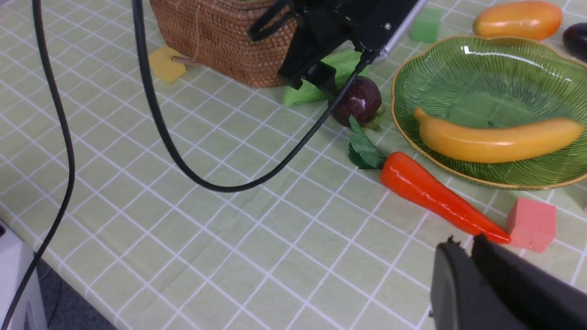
The camera is separated from the point at column 301, row 77 by 16 inches.
In this image, the depth of the point at column 270, row 258 is roughly 17 inches.
From the viewpoint of this photo, the point at column 79, row 99 is 25 inches away.
From the viewpoint of this photo, the point at column 397, row 29 is 14 inches away.
From the lens, the point at column 144, row 279 is about 17 inches away.
From the viewpoint of this photo, the point at column 423, row 232 is 17 inches away.
The z-distance from the camera to the point at column 265, row 74 is 22 inches.
The point at column 270, row 258 lies at a distance from the point at column 397, row 29 of about 10 inches.
